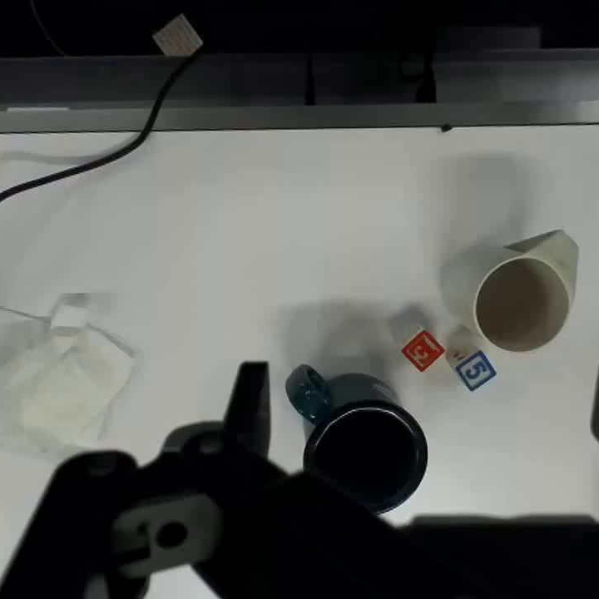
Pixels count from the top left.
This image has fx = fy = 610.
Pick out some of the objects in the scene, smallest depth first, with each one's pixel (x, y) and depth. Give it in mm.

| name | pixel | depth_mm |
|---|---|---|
| white mug | [519, 296] | 544 |
| dark teal mug | [360, 440] | 546 |
| toy letter block | [423, 350] | 558 |

